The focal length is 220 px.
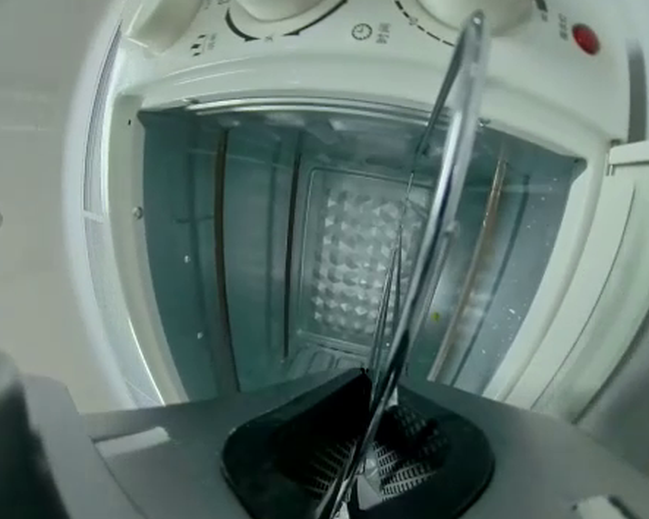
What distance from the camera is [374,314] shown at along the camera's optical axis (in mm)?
353

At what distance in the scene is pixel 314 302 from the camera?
0.379 meters

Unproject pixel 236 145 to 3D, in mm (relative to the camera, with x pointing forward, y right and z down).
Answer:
(157, -68, -85)

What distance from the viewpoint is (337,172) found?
0.993 feet

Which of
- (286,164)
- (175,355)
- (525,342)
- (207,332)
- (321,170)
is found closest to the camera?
(525,342)

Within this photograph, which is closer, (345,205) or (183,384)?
(183,384)

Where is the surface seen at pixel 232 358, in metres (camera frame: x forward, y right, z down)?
(0.217, -0.098, 0.101)

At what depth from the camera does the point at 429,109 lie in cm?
6.0

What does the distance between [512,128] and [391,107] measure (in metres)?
0.042

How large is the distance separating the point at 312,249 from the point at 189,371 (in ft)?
0.763

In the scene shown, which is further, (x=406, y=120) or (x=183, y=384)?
(x=183, y=384)

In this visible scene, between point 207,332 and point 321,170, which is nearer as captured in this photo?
point 207,332

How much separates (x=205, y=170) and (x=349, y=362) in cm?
34.1

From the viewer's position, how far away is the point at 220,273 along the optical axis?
0.182 m

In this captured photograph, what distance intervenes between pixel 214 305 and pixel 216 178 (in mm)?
104

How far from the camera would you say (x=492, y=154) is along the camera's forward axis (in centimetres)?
7.9

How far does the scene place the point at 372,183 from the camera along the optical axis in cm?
29.5

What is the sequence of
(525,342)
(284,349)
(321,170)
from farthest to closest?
(284,349)
(321,170)
(525,342)

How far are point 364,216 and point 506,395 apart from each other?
27.3cm

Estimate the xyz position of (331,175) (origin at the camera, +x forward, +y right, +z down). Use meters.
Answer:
(0.306, 0.008, -0.120)

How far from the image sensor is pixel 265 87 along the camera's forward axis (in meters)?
0.068

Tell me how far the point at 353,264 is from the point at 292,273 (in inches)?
3.70

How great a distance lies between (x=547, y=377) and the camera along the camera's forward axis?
0.054m
